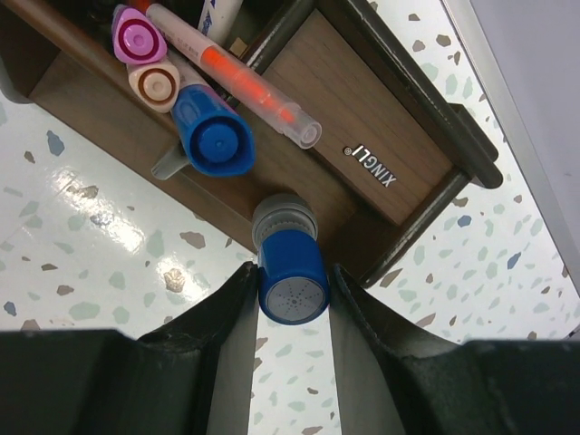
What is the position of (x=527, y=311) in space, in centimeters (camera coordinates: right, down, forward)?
(27.3, 10.4, 41.7)

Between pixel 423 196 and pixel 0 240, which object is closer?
pixel 423 196

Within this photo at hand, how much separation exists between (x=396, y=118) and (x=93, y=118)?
0.159 metres

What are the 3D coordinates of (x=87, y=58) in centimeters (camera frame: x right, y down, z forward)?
(-6.9, -5.4, 11.5)

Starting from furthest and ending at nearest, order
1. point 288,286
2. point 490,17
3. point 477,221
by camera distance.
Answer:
1. point 477,221
2. point 490,17
3. point 288,286

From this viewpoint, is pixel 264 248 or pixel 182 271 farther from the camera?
pixel 182 271

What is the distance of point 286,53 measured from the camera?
0.421 ft

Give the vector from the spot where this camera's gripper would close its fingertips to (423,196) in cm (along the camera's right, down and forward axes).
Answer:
(6.1, -3.0, 1.8)

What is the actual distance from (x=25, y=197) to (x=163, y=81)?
0.681 feet

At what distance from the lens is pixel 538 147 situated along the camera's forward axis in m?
0.344

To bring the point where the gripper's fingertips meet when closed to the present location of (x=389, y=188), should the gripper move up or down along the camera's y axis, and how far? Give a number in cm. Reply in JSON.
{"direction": "up", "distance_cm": 3.3}

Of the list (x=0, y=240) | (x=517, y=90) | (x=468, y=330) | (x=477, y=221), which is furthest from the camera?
(x=468, y=330)

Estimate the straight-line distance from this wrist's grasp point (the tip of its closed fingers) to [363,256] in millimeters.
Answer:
46

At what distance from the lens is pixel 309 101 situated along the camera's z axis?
0.452ft

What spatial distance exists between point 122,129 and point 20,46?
60 millimetres

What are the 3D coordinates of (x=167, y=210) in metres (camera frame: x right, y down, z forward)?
(-0.096, -0.009, 0.263)

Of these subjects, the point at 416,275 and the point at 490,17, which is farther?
the point at 416,275

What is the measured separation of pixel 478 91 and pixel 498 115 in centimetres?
3.4

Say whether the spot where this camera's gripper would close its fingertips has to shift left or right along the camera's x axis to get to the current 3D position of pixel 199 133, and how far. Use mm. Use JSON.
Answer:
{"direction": "left", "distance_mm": 20}

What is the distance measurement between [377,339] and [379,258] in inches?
4.06

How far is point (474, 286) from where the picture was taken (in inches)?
14.90

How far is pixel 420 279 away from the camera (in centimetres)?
35.4

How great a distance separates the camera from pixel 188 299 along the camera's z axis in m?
0.291

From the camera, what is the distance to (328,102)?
140 millimetres

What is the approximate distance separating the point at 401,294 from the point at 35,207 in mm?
314

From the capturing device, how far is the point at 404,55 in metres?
0.130

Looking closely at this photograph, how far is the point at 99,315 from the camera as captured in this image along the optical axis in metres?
0.274
